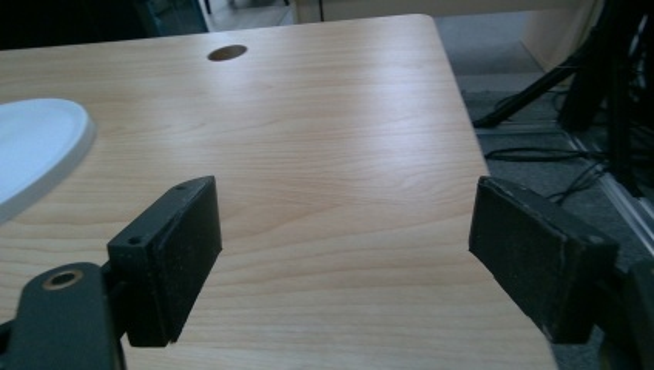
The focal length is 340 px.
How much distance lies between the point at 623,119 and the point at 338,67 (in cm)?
113.4

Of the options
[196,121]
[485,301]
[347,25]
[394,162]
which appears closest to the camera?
[485,301]

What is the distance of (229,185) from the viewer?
0.22 m

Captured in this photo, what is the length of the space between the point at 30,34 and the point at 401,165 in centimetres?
151.0

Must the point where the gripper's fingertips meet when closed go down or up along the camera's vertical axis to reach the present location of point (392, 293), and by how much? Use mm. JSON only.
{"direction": "down", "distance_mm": 44}

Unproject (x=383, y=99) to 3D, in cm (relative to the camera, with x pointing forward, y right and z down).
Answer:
(28.3, 4.8, -7.2)

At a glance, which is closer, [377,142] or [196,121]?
[377,142]

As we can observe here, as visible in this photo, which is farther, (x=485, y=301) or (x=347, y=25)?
(x=347, y=25)

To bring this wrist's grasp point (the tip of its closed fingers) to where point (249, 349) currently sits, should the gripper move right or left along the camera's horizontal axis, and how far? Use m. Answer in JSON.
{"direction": "left", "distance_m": 0.042}

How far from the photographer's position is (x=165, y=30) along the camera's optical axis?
1.62 metres

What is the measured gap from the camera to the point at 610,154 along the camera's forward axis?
1.05 meters

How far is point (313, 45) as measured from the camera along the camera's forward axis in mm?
392

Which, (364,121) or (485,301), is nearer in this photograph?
(485,301)

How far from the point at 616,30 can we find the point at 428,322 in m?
1.31

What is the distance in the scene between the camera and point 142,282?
0.07m

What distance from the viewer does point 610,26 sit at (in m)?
1.01

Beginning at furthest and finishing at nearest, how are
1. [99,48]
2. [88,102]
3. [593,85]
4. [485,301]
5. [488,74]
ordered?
[488,74] > [593,85] > [99,48] > [88,102] > [485,301]

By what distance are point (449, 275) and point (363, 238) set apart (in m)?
0.05

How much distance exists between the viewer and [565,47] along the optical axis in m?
1.42

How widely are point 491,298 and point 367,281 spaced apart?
2.16 inches

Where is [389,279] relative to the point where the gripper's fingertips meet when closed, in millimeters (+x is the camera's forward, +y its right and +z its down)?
(47, 21, 39)

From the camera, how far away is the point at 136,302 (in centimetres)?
6.7

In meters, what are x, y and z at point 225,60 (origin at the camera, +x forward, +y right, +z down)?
(0.389, -0.116, -0.144)

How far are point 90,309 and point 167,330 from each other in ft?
0.07

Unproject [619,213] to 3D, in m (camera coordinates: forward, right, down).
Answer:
(0.978, 0.863, 0.085)

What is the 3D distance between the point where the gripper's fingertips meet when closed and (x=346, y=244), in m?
0.07

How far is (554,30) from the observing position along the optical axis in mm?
1505
